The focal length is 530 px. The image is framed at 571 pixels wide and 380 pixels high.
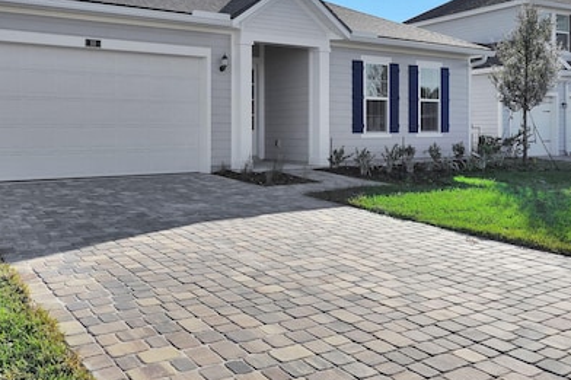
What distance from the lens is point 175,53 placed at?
10.7m

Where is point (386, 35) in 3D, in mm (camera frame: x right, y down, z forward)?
(2557, -3950, 13698)

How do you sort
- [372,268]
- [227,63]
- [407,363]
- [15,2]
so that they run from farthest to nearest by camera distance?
[227,63]
[15,2]
[372,268]
[407,363]

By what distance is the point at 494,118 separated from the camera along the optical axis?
62.0 ft

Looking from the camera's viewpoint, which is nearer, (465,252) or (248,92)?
(465,252)

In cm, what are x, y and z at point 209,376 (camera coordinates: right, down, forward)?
(-41, 96, 284)

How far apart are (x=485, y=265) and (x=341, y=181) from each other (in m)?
5.64

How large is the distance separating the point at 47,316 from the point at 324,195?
6.21 m

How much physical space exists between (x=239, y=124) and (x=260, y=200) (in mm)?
3503

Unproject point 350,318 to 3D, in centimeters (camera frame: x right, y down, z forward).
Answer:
(43, 87, 382)

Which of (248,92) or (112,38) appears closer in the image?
(112,38)

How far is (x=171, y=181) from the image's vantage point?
10.0 metres

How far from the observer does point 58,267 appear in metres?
4.60

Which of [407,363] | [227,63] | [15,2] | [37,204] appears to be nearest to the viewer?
[407,363]

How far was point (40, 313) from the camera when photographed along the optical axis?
11.3 feet

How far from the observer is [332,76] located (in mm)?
13066

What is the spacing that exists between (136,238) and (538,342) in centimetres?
386

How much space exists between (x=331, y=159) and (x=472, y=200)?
4.52m

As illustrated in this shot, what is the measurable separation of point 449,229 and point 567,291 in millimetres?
2398

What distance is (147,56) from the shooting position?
411 inches

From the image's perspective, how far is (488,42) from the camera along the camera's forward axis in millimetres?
22094

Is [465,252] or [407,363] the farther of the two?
[465,252]

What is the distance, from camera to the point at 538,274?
5198 millimetres
